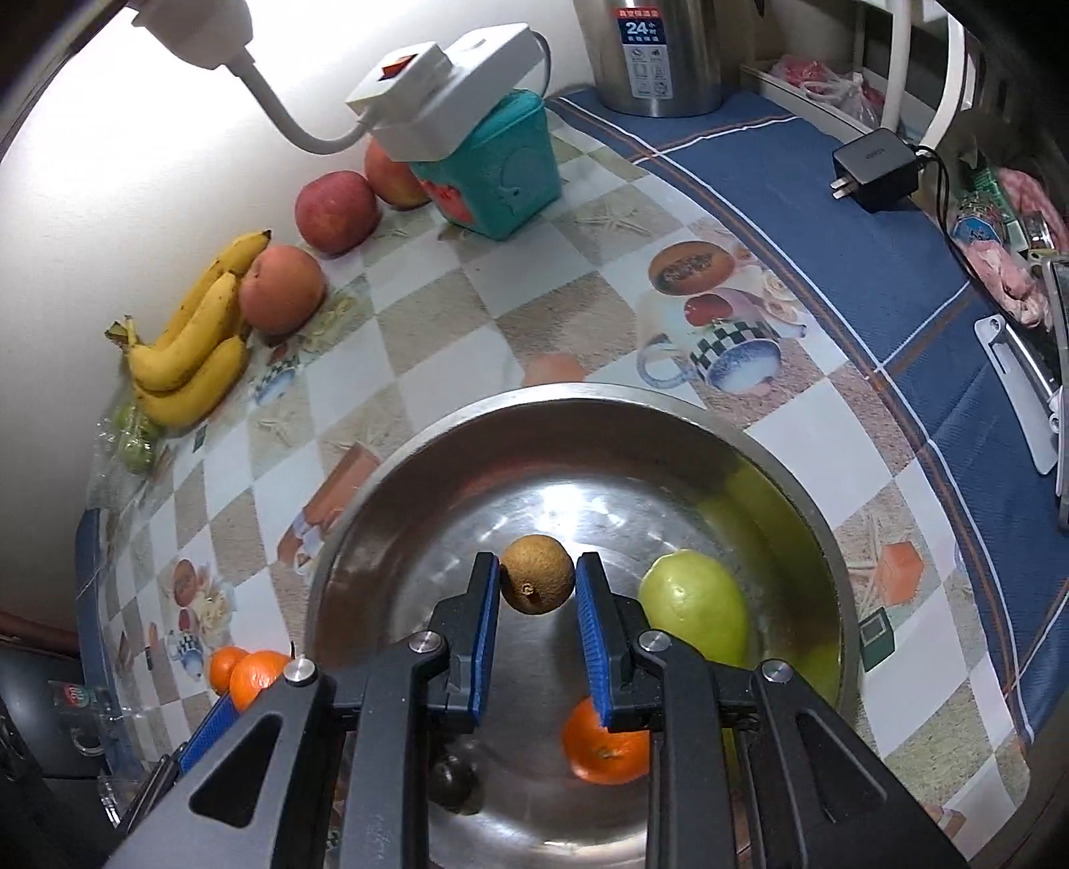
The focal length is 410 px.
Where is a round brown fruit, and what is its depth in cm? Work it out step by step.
Location: (540, 571)
Edges: (535, 535), (539, 614)
Apparent size = sqrt((539 - 535)^2 + (614 - 535)^2) = 79 px
Real size: about 2.6 cm
Distance = focal length * real size / apparent size = 410 * 2.6 / 79 = 13.5 cm
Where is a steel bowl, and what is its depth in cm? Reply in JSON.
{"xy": [633, 474], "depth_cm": 17.1}
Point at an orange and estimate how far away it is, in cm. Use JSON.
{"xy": [599, 755], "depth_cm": 11.6}
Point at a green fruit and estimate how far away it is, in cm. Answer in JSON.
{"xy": [688, 595], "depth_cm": 12.6}
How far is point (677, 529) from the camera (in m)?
0.164
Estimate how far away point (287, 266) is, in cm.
23.7
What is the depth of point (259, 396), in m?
0.266
